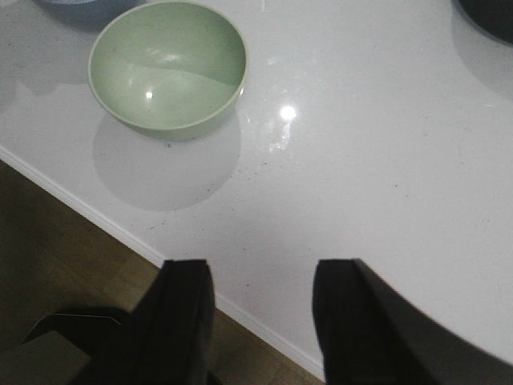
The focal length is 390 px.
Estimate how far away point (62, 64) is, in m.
0.396
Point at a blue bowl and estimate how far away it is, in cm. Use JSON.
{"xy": [82, 12], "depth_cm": 37.4}
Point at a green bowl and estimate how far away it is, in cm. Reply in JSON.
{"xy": [168, 60], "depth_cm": 39.0}
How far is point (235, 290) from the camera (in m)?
0.319
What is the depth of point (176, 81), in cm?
38.5
